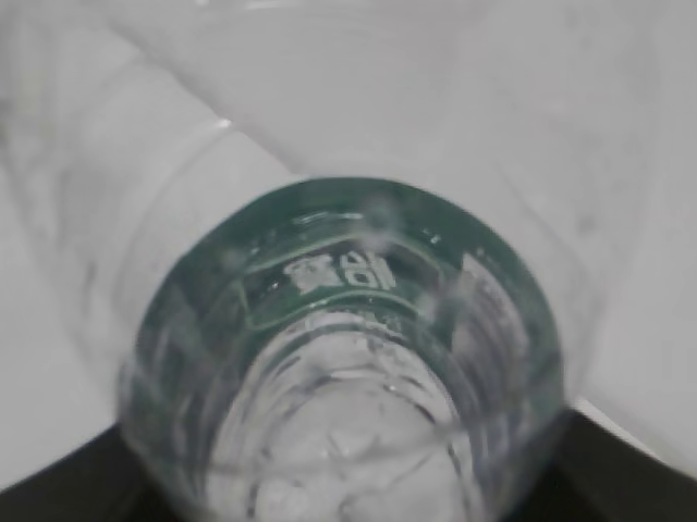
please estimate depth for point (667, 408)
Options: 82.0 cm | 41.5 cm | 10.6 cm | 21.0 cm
41.5 cm
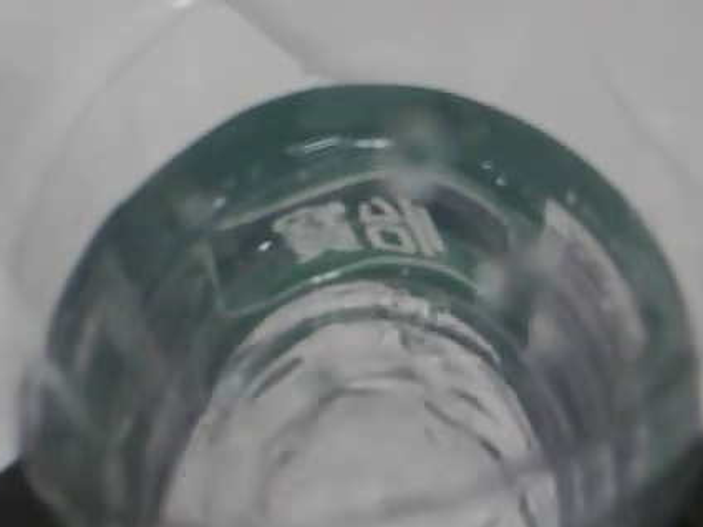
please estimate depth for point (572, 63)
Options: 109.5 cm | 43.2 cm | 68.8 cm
43.2 cm
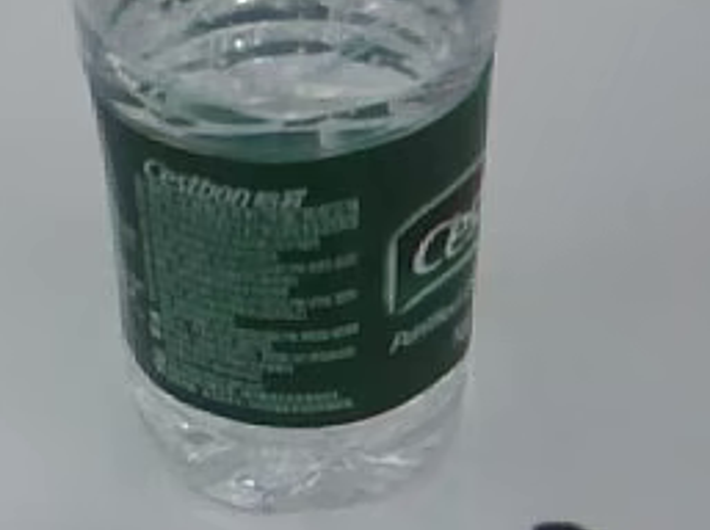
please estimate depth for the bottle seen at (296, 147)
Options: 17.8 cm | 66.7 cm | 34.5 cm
17.8 cm
